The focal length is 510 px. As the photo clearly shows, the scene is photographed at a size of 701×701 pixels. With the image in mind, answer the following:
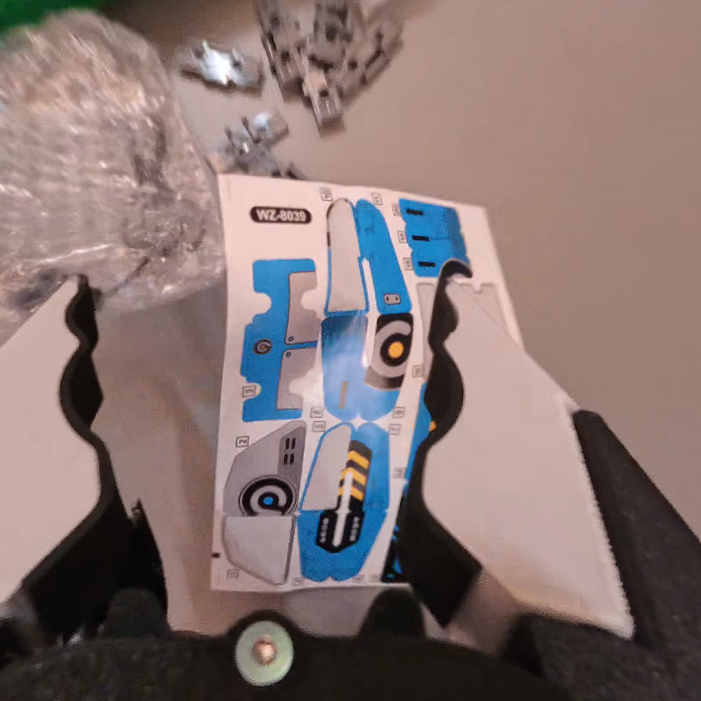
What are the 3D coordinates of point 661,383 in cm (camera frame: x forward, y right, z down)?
(24.4, 12.8, 1.2)

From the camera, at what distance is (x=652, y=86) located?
0.24m

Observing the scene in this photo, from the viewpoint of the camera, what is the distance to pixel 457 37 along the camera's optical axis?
0.741ft

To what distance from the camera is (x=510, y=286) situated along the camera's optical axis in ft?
0.77

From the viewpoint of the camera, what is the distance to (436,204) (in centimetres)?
21.2

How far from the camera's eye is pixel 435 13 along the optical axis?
224 mm

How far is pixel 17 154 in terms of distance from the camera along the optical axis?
141 millimetres

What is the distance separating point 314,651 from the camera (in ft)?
0.18

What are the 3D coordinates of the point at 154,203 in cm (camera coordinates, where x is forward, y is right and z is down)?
(14.3, -6.0, -4.5)

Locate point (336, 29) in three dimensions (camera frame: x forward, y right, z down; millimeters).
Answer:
(210, -8, -137)

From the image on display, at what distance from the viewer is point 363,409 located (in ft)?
0.63

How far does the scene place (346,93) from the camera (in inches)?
8.51
